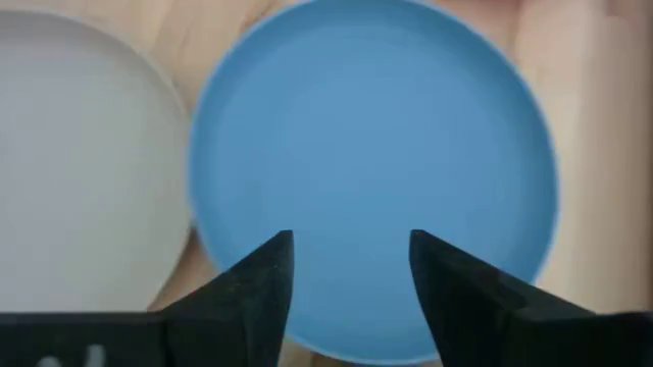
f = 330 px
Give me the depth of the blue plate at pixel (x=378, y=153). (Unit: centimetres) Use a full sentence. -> The blue plate at pixel (x=378, y=153) lies at roughly 20.3 centimetres from the camera.
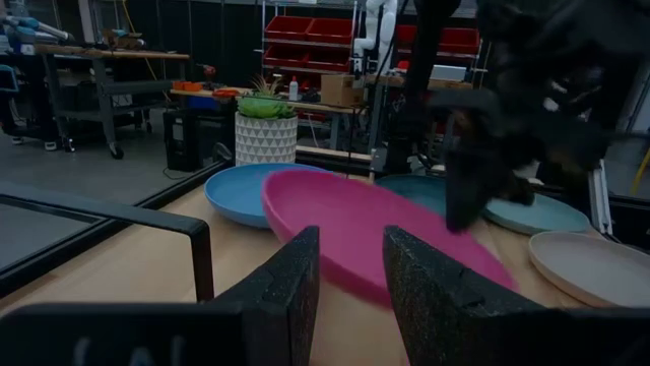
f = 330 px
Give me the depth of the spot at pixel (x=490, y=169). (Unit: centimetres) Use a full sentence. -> The spot at pixel (x=490, y=169) lies at roughly 29.9 centimetres from the camera.
